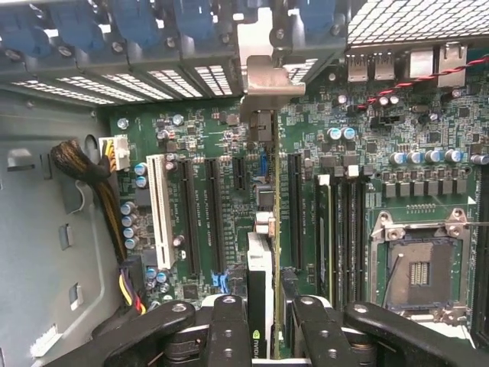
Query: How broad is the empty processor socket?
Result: Looks like 4.7 centimetres.
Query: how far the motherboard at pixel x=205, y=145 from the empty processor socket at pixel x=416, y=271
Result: roughly 19.2 centimetres
